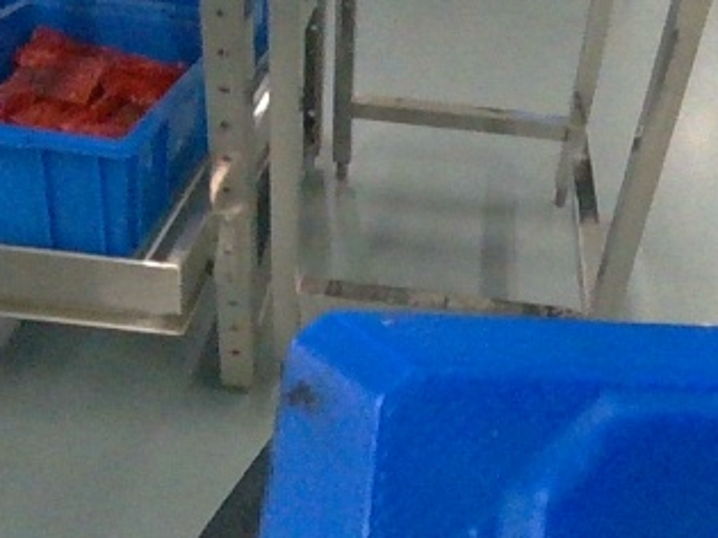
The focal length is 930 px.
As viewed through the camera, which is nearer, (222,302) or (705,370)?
(705,370)

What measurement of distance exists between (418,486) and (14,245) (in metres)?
1.156

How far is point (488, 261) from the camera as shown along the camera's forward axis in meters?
1.750

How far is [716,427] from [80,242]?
1140 millimetres

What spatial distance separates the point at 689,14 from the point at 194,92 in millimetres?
650

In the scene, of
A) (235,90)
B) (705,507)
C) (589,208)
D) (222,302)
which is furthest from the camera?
(589,208)

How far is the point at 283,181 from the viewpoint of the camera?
123.9cm

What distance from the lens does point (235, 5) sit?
103.6 centimetres

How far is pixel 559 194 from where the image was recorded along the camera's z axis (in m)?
1.911

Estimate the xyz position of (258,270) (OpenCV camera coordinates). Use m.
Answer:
(-0.140, 0.001, 1.346)

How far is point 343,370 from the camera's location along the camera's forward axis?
0.093m

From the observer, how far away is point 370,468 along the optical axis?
8.2cm

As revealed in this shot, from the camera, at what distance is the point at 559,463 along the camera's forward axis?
2.63 inches

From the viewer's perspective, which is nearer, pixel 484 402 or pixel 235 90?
pixel 484 402

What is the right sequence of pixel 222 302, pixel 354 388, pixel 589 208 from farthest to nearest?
1. pixel 589 208
2. pixel 222 302
3. pixel 354 388

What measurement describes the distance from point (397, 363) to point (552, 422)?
1.6 centimetres

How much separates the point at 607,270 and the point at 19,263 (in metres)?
0.756

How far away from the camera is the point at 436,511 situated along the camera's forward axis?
0.258 feet

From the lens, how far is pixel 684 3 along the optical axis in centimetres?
99.9

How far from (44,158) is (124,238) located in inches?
5.07

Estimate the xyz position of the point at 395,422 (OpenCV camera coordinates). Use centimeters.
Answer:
(0.3, 1.4, 8.5)

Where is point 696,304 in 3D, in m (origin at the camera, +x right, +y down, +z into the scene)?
(0.631, 0.069, 1.679)
